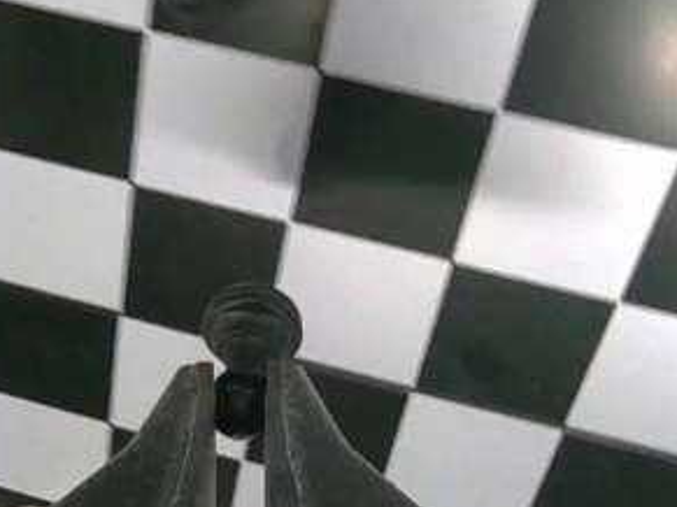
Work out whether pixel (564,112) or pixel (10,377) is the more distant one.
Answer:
pixel (10,377)
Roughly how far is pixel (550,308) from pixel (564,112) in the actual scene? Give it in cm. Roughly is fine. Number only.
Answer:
4
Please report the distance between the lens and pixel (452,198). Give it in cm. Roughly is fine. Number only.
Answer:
19
